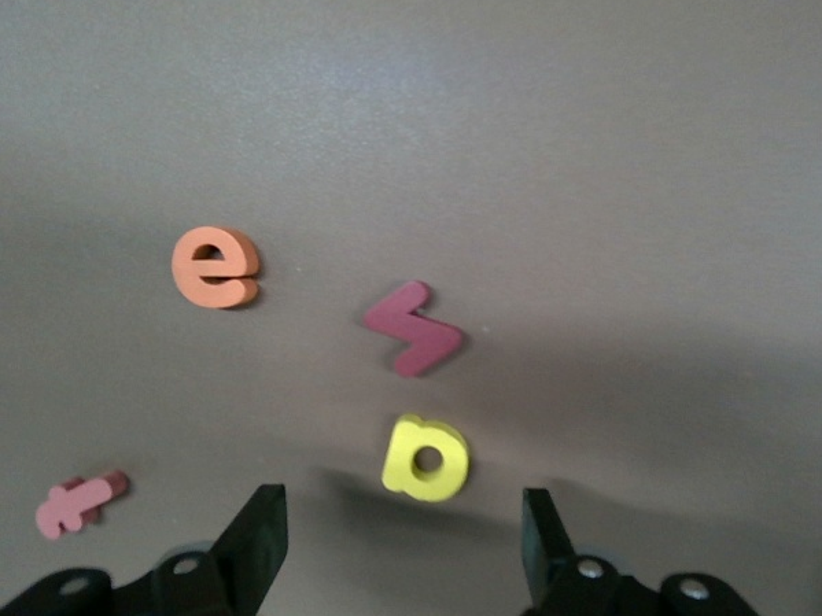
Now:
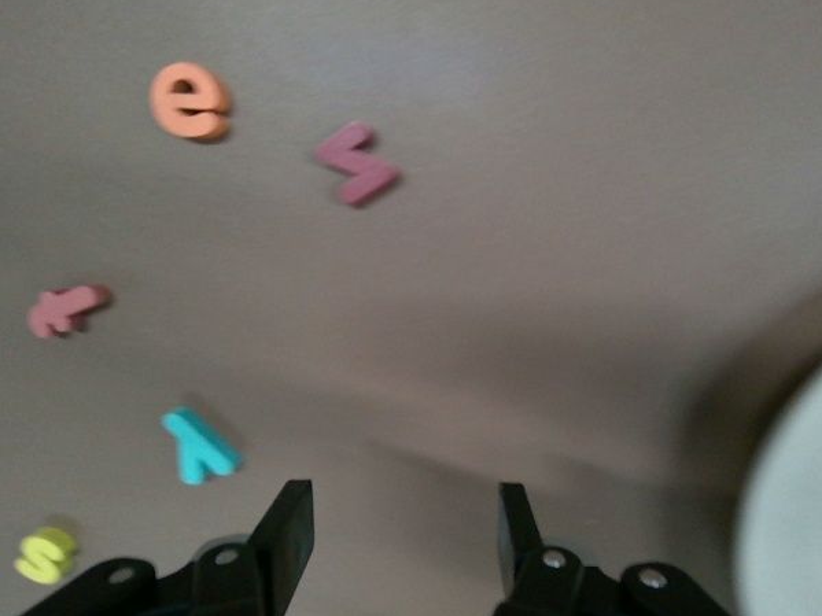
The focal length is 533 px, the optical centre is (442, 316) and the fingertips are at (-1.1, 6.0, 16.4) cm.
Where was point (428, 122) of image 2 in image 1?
[497, 276]
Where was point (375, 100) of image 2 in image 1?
[433, 253]
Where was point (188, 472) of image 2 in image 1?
out of view
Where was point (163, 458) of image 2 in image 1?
out of view
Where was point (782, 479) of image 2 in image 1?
out of view
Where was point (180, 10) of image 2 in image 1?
[205, 166]
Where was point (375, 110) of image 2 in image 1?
[433, 264]
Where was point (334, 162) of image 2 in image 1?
[387, 328]
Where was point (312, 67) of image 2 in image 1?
[357, 221]
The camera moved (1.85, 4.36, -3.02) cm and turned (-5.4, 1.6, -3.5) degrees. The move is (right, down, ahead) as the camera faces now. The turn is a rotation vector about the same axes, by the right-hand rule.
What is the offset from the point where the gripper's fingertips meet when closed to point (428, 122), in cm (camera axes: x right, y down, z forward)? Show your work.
In image 1: (497, 276)
Lens distortion: small
Corrected for the turn = (497, 276) rotated by (5.4, -1.6, 3.5) degrees = (486, 228)
Parallax in y = 228 - 122 = 106 px
Pixels from centre = 228 - 316 = -88 px
Depth = (focal length * move down - pixels from centre * move ahead) / parallax = (533 * 4.36 - (-88) * (-3.02)) / 106 = (2323.88 - 265.76) / 106 = 2058.12 / 106 = 19.4 cm
Right of the camera = (x - centre x) * depth / focal length = (428 - 442) * 19.4 / 533 = -0.5 cm
Down from the camera = (y - centre y) * depth / focal length = (122 - 316) * 19.4 / 533 = -7.1 cm
Offset = (right, down, depth) - fingertips = (-0.5, -7.1, 19.4) - (-1.1, 6.0, 16.4) = (0.6, -13.1, 3.0) cm
Between the fingers? no
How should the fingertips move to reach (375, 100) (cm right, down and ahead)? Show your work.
In image 1: (433, 253)
Lens distortion: small
Corrected for the turn = (433, 253) rotated by (5.4, -1.6, 3.5) degrees = (423, 200)
Parallax in y = 200 - 100 = 100 px
Pixels from centre = 200 - 316 = -116 px
Depth = (focal length * move down - pixels from centre * move ahead) / parallax = (533 * 4.36 - (-116) * (-3.02)) / 100 = (2323.88 - 350.32) / 100 = 1973.56 / 100 = 19.7 cm
Right of the camera = (x - centre x) * depth / focal length = (375 - 442) * 19.7 / 533 = -2.5 cm
Down from the camera = (y - centre y) * depth / focal length = (100 - 316) * 19.7 / 533 = -8.0 cm
Offset = (right, down, depth) - fingertips = (-2.5, -8.0, 19.7) - (-1.1, 6.0, 16.4) = (-1.4, -14.0, 3.3) cm
Between the fingers? no
